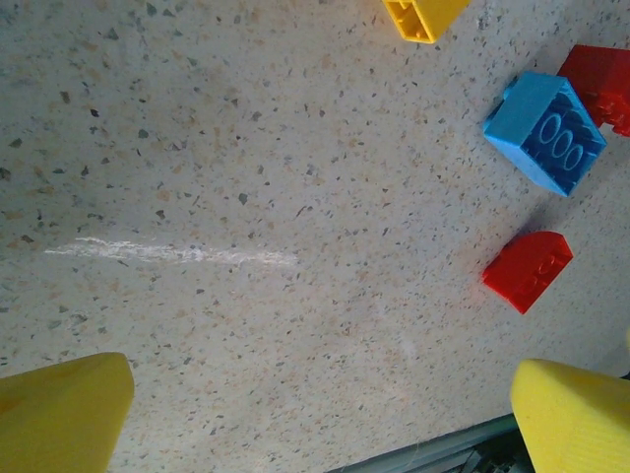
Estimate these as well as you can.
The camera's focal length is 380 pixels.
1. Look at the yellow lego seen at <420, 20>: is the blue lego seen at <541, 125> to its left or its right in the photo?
right
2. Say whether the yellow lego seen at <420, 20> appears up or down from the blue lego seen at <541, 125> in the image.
up
